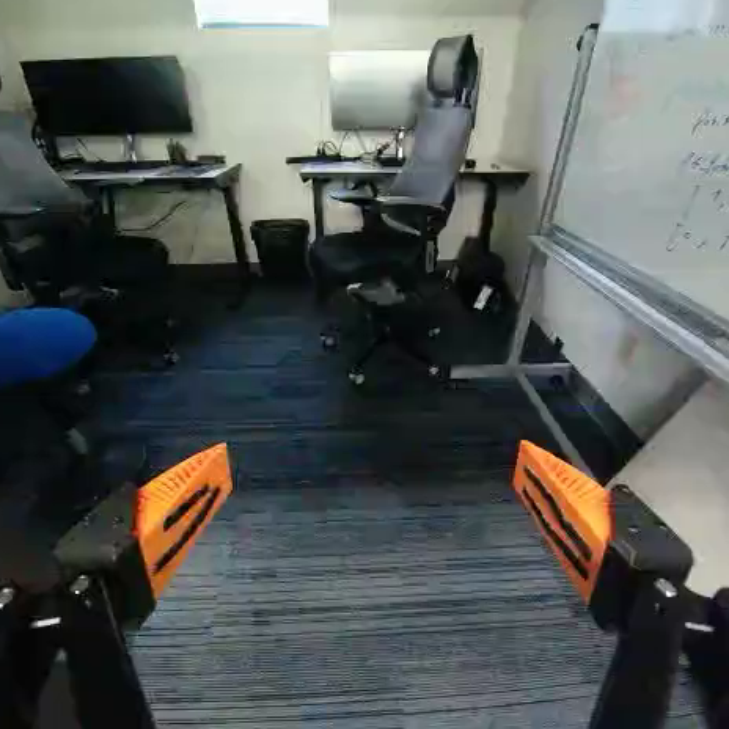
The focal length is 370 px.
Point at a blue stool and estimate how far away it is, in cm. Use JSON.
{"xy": [18, 346], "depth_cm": 85.8}
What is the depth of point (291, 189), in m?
2.463
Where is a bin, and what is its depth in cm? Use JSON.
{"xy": [278, 249], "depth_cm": 248.5}
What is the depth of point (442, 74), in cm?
133.9
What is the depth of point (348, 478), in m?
1.274
